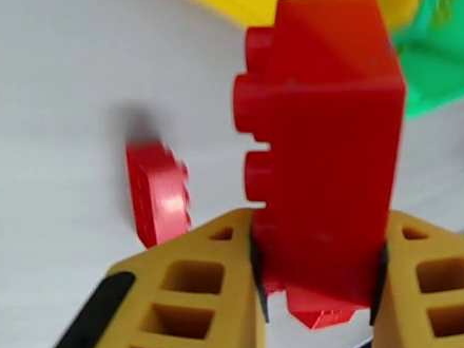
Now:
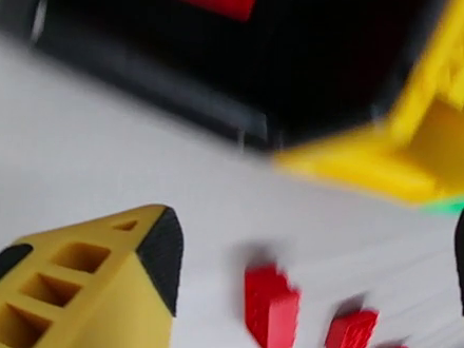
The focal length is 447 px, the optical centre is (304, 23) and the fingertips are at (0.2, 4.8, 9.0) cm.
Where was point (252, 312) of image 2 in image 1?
[139, 209]
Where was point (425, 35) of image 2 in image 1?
out of view
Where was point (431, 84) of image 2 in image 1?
out of view
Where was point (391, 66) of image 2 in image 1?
out of view
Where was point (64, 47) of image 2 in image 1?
out of view
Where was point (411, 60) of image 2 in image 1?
out of view
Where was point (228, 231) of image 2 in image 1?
[109, 88]
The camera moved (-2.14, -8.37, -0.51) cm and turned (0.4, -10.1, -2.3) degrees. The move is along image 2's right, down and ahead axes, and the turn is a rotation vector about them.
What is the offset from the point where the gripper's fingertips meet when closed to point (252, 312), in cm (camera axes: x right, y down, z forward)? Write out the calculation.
In image 1: (139, 209)
Lens distortion: too large to triangulate
Depth ≈ 22.5 cm
Right of the camera ≈ -3.2 cm
Down from the camera ≈ 17.7 cm
Offset = (right, down, depth) − fingertips = (-3.2, 17.7, 22.5) − (0.2, 4.8, 9.0) = (-3.4, 12.9, 13.5) cm
Between the fingers? no
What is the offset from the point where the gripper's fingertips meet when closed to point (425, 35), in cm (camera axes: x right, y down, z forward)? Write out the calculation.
In image 1: out of view, so can't triangulate
Depth ≈ 14.0 cm
Right of the camera = (x − centre x) × depth ÷ focal length = (425 − 304) × 14.0 ÷ 447 = 3.8 cm
Down from the camera = (y − centre y) × depth ÷ focal length = (35 − 23) × 14.0 ÷ 447 = 0.4 cm
Offset = (right, down, depth) − fingertips = (3.8, 0.4, 14.0) − (0.2, 4.8, 9.0) = (3.6, -4.4, 5.0) cm
Between the fingers? no
